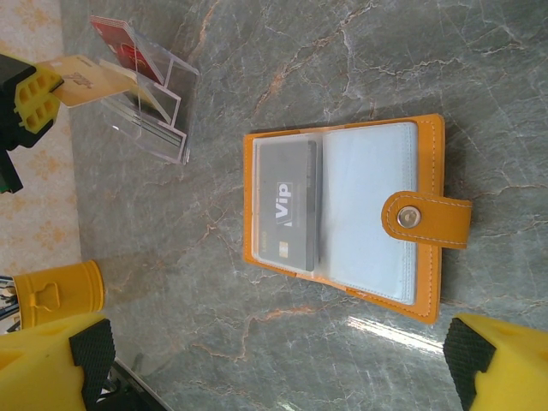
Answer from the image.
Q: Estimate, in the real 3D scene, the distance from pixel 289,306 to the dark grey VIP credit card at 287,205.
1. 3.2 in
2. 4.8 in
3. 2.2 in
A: 1
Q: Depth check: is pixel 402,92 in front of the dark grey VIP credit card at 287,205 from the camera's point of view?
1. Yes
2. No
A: 1
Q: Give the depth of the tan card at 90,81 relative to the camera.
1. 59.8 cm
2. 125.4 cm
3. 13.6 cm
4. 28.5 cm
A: 4
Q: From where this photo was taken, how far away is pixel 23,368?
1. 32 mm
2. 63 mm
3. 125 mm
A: 2
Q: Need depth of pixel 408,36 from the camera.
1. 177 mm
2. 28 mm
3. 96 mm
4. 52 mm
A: 1
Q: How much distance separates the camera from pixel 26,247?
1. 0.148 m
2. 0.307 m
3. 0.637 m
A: 3
